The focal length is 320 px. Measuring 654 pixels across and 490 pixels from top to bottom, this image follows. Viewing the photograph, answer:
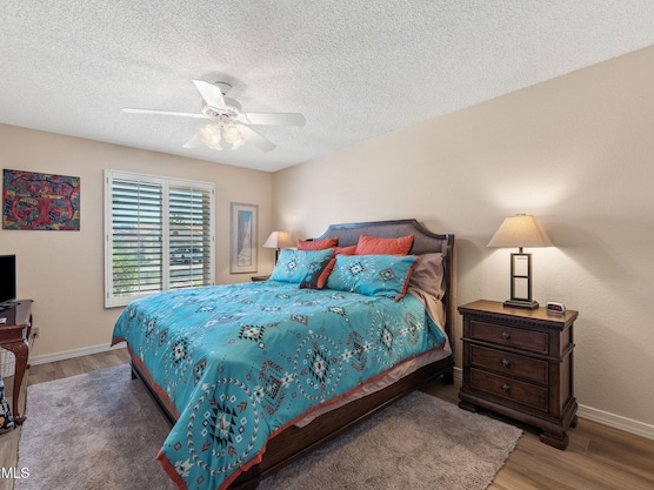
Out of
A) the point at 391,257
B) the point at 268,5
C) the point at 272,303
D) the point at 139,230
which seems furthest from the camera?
the point at 139,230

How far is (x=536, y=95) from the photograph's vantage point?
256 centimetres

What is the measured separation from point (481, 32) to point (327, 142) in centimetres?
218

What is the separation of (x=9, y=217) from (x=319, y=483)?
3.84 meters

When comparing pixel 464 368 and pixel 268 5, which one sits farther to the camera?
pixel 464 368

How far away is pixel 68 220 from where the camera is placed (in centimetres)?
352

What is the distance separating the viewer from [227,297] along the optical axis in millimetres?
2597

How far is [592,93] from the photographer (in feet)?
7.58

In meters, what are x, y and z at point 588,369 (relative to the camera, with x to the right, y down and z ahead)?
(1.87, 0.89, 2.35)

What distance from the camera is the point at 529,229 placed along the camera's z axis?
227 centimetres

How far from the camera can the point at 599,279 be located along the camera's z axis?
2.29m

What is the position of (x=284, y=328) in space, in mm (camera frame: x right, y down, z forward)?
(-239, 459, 1766)

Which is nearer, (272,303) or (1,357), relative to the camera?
(272,303)

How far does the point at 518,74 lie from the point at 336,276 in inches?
83.5

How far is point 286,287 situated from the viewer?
321 centimetres

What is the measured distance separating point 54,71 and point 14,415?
2.42 meters

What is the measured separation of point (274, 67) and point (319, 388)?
2.11 m

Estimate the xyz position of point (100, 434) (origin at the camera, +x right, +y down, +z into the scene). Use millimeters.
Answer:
(-1481, 1236, 2072)

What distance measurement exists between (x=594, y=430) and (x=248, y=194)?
15.4 ft

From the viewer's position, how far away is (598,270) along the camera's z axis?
7.53ft

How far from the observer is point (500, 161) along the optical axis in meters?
2.77

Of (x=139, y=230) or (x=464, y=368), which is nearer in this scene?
(x=464, y=368)

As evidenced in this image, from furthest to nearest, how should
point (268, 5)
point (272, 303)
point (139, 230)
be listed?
point (139, 230)
point (272, 303)
point (268, 5)
